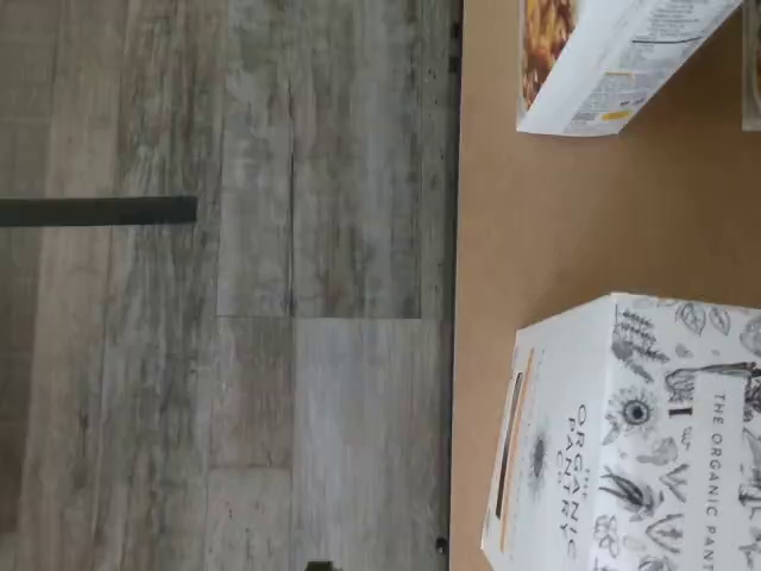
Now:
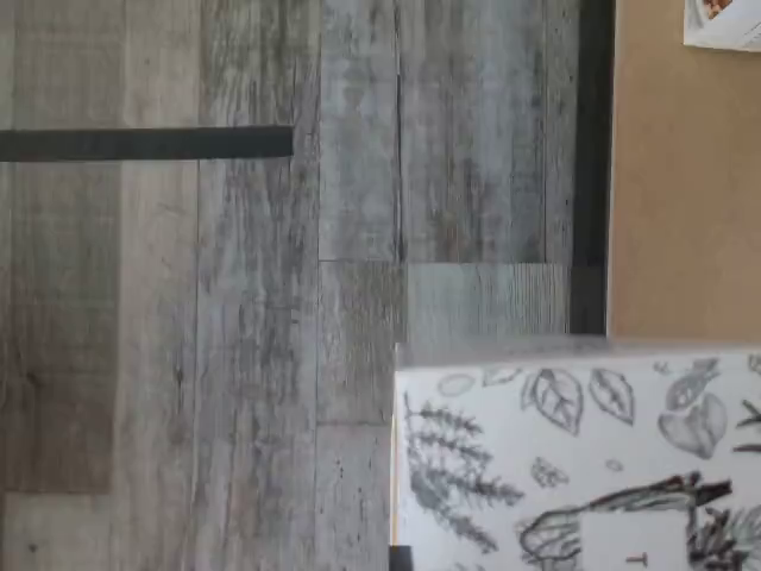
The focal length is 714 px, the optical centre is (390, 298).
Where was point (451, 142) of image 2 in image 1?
[337, 211]
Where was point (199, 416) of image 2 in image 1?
[100, 460]
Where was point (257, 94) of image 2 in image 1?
[166, 169]
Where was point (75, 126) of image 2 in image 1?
[3, 197]
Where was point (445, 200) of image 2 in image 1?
[331, 262]
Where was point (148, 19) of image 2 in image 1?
[72, 104]
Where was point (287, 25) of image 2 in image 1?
[194, 110]
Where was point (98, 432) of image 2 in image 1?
[7, 473]
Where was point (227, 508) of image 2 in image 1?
[123, 546]
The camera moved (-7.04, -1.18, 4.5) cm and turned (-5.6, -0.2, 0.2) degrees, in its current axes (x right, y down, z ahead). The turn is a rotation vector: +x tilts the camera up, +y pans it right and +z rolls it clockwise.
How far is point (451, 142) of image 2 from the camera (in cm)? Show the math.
In image 1: (337, 211)
Lens distortion: small
Without the rotation = (337, 211) rotated by (5.6, 0.2, -0.2) degrees = (338, 139)
Shift in x = 338 − 451 = -113 px
Pixels from centre = 338 − 390 = -52 px
Depth = (focal length × move right − pixels from centre × move ahead) ÷ shift = (714 × (-7.04) − (-52) × 4.5) ÷ (-113) = (-5026.56 − (-234)) ÷ (-113) = -4792.56 ÷ (-113) = 42.4 cm
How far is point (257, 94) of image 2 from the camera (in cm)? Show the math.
In image 1: (166, 169)
Lens distortion: small
Without the rotation = (166, 169) rotated by (5.6, 0.2, -0.2) degrees = (163, 96)
Shift in x = 163 − 257 = -94 px
Pixels from centre = 163 − 390 = -227 px
Depth = (focal length × move right − pixels from centre × move ahead) ÷ shift = (714 × (-7.04) − (-227) × 4.5) ÷ (-94) = (-5026.56 − (-1021.5)) ÷ (-94) = -4005.06 ÷ (-94) = 42.6 cm
